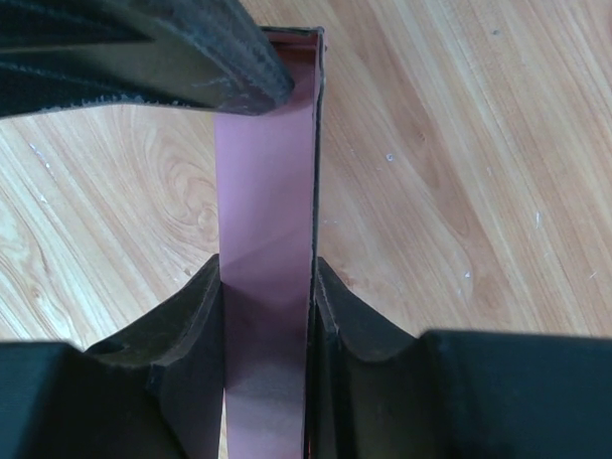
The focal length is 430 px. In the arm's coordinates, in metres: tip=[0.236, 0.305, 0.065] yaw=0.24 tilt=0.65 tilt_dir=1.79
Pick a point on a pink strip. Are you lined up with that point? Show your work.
Pink strip: pixel (266, 206)
Where the gripper would land if lowered straight down: (248, 267)
Error right in the picture ≈ 0.006 m
Error up in the picture ≈ 0.029 m
Picture right, in the arm's axes = (cos(yaw), sin(yaw)) = (cos(0.24), sin(0.24)) = (0.971, 0.238)
Picture up, in the arm's axes = (-sin(yaw), cos(yaw)) = (-0.238, 0.971)
Move = error right × picture right + error up × picture up = 0.006 × (0.971, 0.238) + 0.029 × (-0.238, 0.971) = (-0.001, 0.030) m
Goal = tip + move = (0.236, 0.305) + (-0.001, 0.030) = (0.235, 0.335) m
Length of the move = √((-0.001)² + 0.030²) = 0.030 m
Lined up (within 0.02 m)? 0.030 ≥ 0.02, so no
